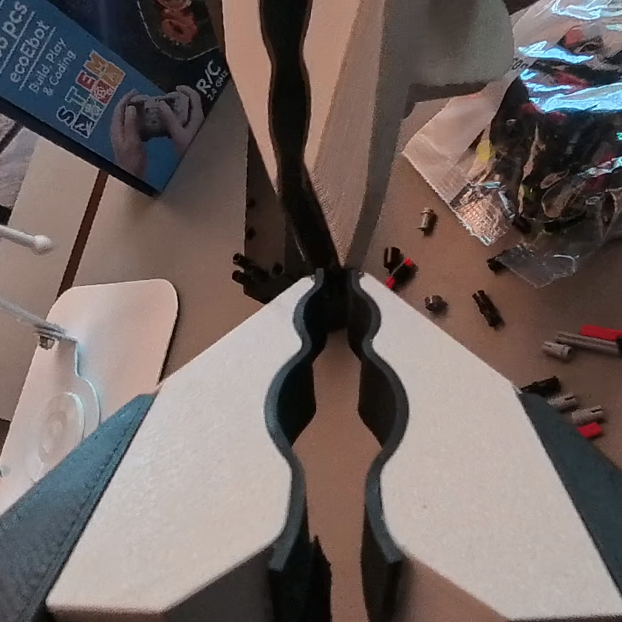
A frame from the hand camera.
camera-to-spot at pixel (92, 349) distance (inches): 17
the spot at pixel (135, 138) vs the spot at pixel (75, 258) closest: spot at pixel (135, 138)
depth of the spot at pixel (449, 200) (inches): 10
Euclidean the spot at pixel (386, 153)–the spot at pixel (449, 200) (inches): 5
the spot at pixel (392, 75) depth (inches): 5
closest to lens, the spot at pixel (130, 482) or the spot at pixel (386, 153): spot at pixel (130, 482)
